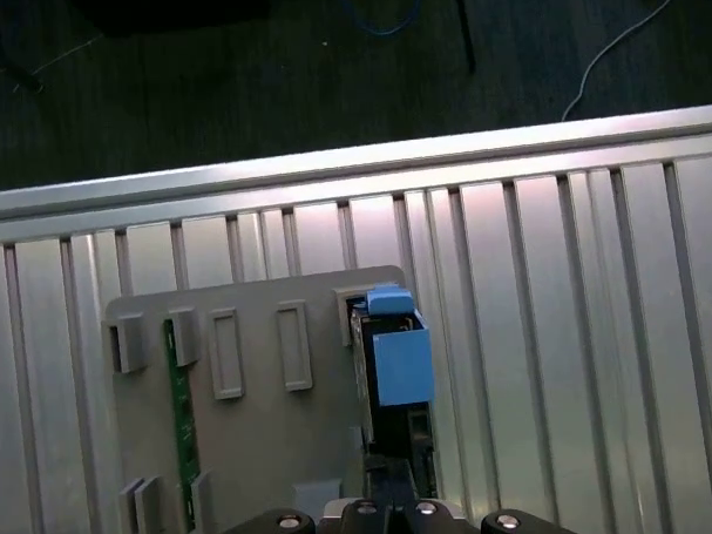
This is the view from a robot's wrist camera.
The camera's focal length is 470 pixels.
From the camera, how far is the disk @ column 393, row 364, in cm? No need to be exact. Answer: 17 cm
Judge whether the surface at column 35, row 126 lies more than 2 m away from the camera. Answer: nope
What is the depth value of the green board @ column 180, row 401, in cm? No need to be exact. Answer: 29 cm
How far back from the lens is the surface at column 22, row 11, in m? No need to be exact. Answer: 1.16 m
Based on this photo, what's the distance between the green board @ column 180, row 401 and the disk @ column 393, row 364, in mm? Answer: 187 mm
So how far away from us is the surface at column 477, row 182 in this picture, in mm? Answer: 334 mm
